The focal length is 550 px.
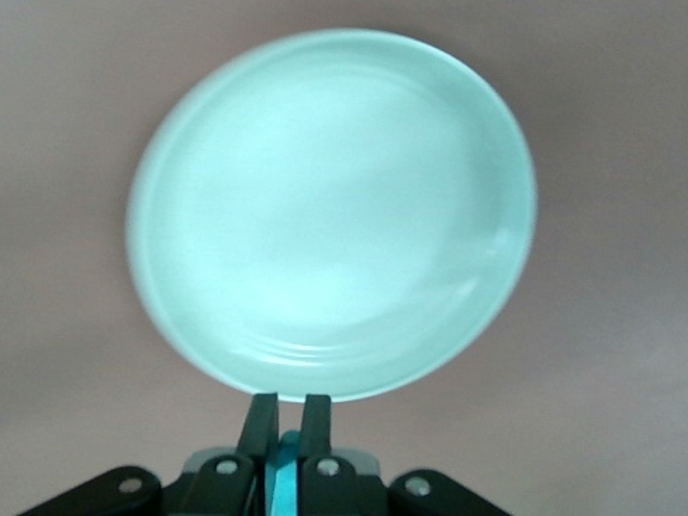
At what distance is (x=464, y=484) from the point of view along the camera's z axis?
40.8cm

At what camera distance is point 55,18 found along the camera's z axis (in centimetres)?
21.7

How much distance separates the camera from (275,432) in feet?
0.494

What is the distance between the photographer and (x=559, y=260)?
33.0 centimetres

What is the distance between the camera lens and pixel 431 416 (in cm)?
36.9

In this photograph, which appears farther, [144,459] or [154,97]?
[144,459]

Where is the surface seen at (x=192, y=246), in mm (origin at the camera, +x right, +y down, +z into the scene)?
(-76, -6, 271)

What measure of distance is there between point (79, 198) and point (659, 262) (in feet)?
1.114

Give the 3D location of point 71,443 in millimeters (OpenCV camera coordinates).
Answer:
(-160, 109, 318)

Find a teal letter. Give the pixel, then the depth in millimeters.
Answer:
[284,509], 152 millimeters

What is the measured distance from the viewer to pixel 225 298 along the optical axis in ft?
0.951

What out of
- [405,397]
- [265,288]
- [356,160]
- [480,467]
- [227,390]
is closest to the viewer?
[356,160]

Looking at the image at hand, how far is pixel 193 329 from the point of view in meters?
0.285

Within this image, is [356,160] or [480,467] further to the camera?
[480,467]

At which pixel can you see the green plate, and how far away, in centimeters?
[327, 214], 28.1 centimeters

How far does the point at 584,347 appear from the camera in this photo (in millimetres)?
368

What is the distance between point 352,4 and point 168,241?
140 millimetres

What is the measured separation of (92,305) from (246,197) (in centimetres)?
10.1

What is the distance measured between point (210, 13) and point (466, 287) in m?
0.195
